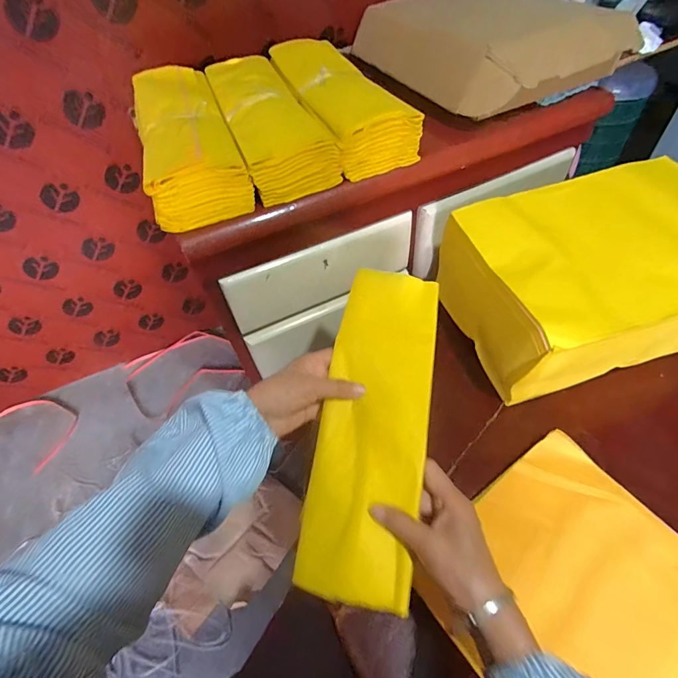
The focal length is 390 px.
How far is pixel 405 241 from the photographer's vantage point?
2.298 ft

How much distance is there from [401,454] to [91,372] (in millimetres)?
1242

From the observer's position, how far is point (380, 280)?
1.637ft

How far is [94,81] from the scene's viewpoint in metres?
0.755

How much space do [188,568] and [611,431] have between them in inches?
36.34

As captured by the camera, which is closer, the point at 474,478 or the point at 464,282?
the point at 474,478

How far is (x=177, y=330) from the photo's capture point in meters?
1.306

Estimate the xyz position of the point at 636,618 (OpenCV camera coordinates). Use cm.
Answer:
(31.0, 29.1, 40.9)

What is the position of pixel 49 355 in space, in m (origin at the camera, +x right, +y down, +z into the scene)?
(-0.863, 0.048, 1.169)

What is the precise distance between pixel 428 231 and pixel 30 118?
30.88 inches

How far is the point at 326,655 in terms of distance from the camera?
0.423 metres

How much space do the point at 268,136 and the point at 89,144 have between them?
561 millimetres

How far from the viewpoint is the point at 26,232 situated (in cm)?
88.9

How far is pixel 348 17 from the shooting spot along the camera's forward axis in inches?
33.68

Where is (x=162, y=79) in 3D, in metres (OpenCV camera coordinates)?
(-0.289, -0.425, 0.642)

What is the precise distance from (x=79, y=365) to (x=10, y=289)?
32.9cm

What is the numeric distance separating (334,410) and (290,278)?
0.948 ft

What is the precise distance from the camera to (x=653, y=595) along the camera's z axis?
0.416 meters

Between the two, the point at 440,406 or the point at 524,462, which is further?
the point at 440,406

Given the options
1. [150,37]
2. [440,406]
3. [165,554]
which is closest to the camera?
[165,554]

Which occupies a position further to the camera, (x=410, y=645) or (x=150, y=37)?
(x=150, y=37)

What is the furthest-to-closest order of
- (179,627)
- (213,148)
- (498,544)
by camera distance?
(179,627), (213,148), (498,544)

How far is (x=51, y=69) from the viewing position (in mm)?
717
